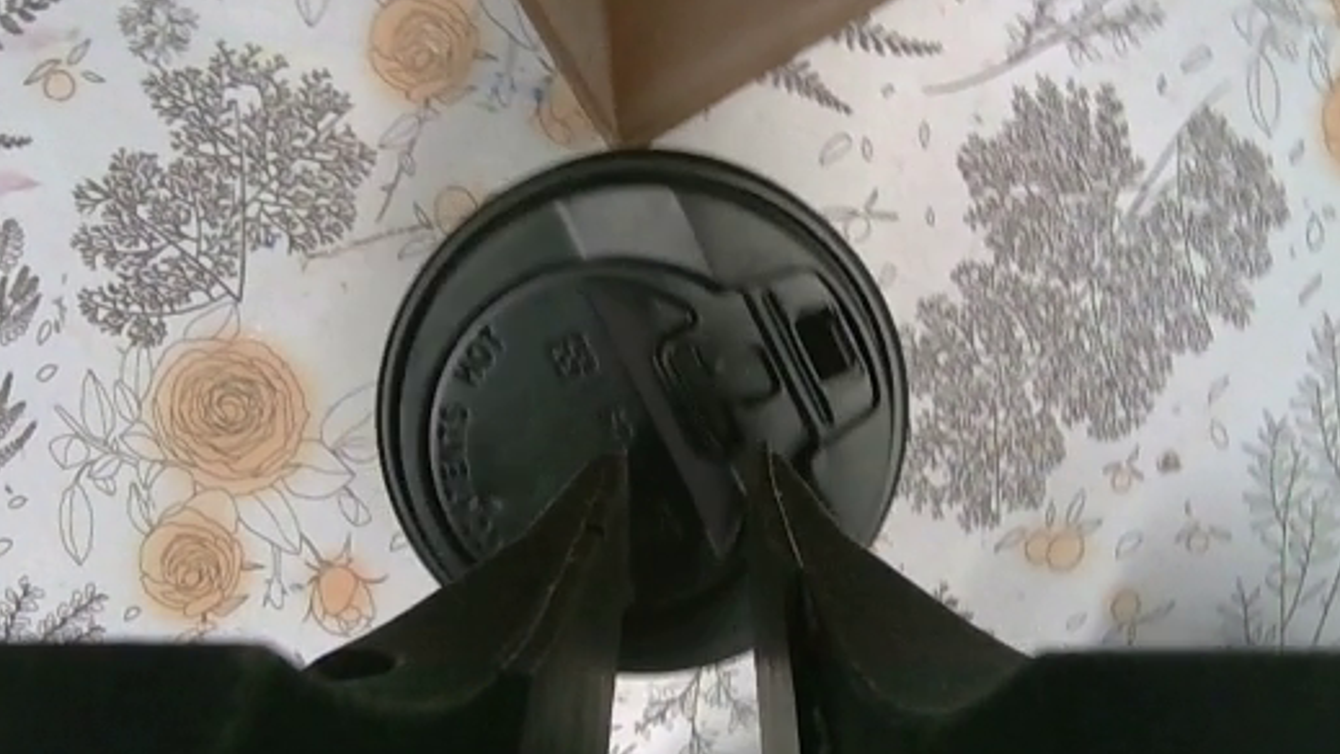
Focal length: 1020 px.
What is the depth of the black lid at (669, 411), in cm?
16.2
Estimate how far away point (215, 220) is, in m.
0.254
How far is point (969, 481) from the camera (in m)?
0.272
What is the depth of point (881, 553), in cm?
27.3
